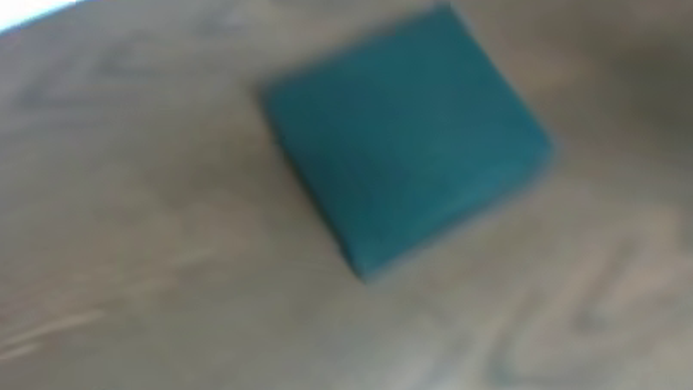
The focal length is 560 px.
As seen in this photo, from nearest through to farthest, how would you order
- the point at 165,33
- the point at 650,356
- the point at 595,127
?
the point at 650,356, the point at 595,127, the point at 165,33

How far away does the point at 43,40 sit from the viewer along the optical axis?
0.639 m

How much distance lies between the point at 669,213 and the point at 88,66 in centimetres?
62.6

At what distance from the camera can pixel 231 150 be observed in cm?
58.1

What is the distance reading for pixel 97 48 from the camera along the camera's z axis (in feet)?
2.076

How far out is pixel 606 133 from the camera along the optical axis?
1.882 feet

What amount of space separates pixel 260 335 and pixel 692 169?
0.465 m

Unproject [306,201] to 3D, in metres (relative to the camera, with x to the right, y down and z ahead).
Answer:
(-0.038, 0.007, 0.557)

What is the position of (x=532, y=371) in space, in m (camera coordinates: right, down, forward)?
(0.169, 0.161, 0.488)

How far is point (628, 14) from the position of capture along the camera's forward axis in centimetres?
62.8

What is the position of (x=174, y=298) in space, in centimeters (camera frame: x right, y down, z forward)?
(-15.9, 9.7, 52.6)

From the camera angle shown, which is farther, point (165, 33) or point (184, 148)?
point (165, 33)

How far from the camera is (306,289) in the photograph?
0.524m

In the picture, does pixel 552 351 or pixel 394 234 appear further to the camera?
pixel 552 351

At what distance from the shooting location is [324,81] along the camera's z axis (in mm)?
510

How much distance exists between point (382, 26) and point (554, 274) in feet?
1.070

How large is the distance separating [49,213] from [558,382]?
0.509m

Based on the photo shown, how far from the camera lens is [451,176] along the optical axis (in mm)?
473

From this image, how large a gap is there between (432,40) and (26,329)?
0.457 metres

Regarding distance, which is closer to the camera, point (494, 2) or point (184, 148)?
point (184, 148)

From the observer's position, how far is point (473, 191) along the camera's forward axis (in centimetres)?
46.9

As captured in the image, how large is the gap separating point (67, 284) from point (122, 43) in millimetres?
268

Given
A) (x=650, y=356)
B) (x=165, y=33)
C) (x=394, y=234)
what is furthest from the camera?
(x=165, y=33)
